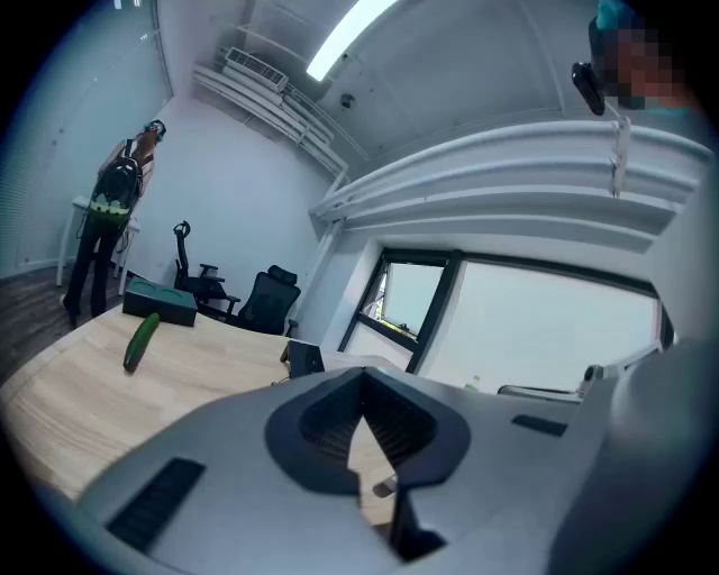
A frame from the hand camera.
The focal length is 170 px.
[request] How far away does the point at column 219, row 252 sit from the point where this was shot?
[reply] The distance between the camera and the point at column 219, row 252 comes out to 1.78 m.
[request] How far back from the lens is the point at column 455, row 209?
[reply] The camera depth at the point at column 455, row 209 is 1.16 m.
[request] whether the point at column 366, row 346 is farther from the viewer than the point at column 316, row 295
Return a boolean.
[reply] false
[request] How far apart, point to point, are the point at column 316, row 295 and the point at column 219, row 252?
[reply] The distance of the point at column 316, row 295 from the point at column 219, row 252 is about 1.40 m.
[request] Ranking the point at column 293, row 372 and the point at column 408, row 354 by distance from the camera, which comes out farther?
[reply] Checking the point at column 293, row 372 against the point at column 408, row 354, the farther from the camera turns out to be the point at column 408, row 354.
